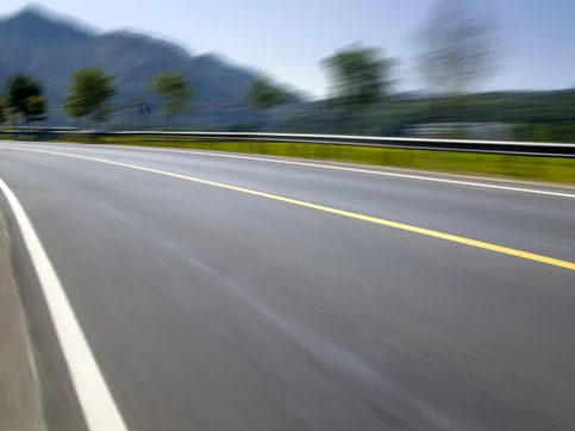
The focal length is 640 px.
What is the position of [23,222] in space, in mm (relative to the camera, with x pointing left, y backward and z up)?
(3662, -8987, -91)

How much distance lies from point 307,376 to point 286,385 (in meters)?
0.15

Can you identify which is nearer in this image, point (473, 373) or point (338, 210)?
point (473, 373)

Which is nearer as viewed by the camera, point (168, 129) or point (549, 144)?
point (549, 144)

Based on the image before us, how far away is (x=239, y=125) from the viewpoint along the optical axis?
3062cm

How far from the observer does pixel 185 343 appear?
158 inches

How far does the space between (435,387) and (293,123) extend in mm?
25367

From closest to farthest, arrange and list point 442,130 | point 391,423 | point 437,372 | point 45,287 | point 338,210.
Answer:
point 391,423
point 437,372
point 45,287
point 338,210
point 442,130

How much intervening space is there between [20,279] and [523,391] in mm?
4487

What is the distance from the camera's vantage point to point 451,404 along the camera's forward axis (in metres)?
3.01

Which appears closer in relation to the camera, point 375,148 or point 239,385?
point 239,385

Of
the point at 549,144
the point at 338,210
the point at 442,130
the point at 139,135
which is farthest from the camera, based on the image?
the point at 139,135

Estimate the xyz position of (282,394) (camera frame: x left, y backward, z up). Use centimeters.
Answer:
(2, -321, -90)

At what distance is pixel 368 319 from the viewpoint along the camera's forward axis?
428 cm

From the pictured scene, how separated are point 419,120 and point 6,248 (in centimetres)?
1666

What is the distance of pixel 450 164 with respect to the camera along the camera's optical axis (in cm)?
1716

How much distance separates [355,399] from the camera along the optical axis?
10.2 feet

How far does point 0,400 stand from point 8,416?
224mm

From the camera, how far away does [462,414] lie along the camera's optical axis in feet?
9.52

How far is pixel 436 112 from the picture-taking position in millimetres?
21862

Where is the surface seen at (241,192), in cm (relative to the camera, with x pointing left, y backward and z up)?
(80, -1118, 40)

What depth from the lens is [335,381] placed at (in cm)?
334

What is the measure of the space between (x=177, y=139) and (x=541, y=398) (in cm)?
3363
